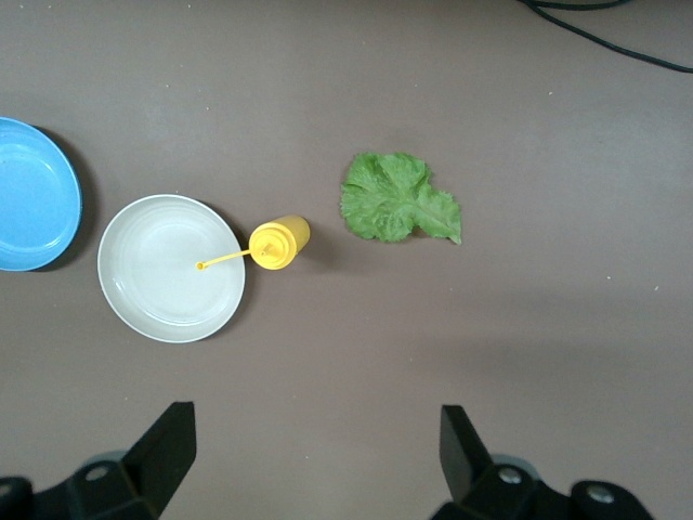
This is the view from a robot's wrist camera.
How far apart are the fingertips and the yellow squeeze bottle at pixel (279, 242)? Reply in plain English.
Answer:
Straight-line range from the fingertips to the yellow squeeze bottle at pixel (279, 242): 10.3 inches.
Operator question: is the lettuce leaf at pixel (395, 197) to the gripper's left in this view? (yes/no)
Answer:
No.
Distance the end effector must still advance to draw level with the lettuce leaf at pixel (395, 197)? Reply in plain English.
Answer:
In the pointing direction, the distance still to close between the jaws and the lettuce leaf at pixel (395, 197) is 15.0 inches.
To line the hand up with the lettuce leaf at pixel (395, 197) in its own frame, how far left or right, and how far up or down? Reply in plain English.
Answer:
To center the lettuce leaf at pixel (395, 197) on the tool axis, the gripper moves 2.9 inches right and 3.8 inches up.
